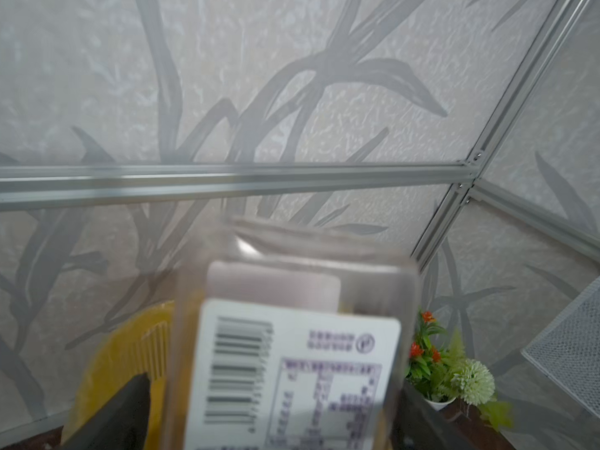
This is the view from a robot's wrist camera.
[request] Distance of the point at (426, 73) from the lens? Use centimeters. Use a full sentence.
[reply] As far as I can tell, the point at (426, 73) is 45.2 centimeters from the camera.
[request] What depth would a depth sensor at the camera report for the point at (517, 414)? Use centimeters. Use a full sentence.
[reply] Looking through the camera, the point at (517, 414) is about 63.3 centimeters away.
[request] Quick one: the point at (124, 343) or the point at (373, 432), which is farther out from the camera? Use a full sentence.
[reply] Comparing the point at (124, 343) and the point at (373, 432), the more distant object is the point at (124, 343).
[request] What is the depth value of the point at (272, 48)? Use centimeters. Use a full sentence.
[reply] The point at (272, 48) lies at roughly 30.8 centimeters from the camera.
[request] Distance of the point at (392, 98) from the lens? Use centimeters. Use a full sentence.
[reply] Seen from the camera, the point at (392, 98) lies at a depth of 44.2 centimeters.
